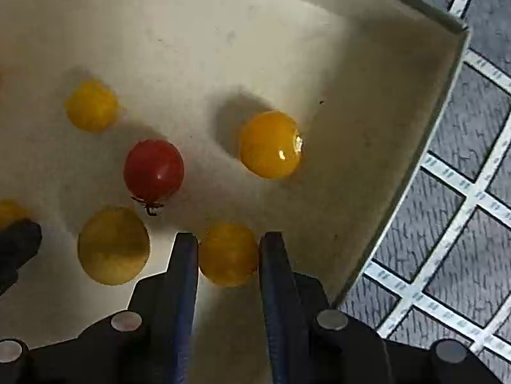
camera to the yellow tomato seen at (269, 141) distance pls
Measure in centimetres. Just the number. Answer: 12.0
Do you know how wide the red tomato seen at (155, 170) is? Measure in centimetres. Just the number. Answer: 2.1
I'm about to grab the yellow tomato seen at (269, 141). How wide is it? Measure in centimetres. Just the number. Answer: 2.0
Measure how far the red tomato seen at (155, 170) and the white shallow box seen at (208, 25) are from each other. Measure in centimetres. Just the number. Answer: 6.0
